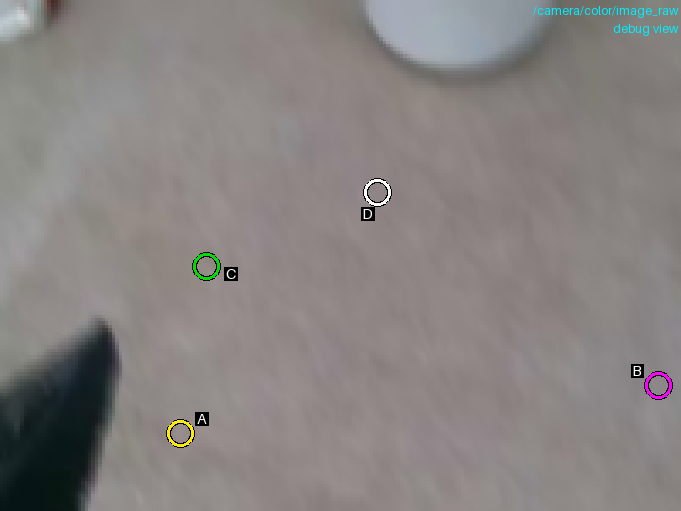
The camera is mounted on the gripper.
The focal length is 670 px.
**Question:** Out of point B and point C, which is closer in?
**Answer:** point B

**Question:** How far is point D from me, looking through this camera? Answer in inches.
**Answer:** 25.1 inches

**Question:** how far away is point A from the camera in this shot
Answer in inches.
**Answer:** 20.8 inches

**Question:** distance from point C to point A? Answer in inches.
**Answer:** 5.1 inches

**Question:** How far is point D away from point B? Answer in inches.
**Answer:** 10.8 inches

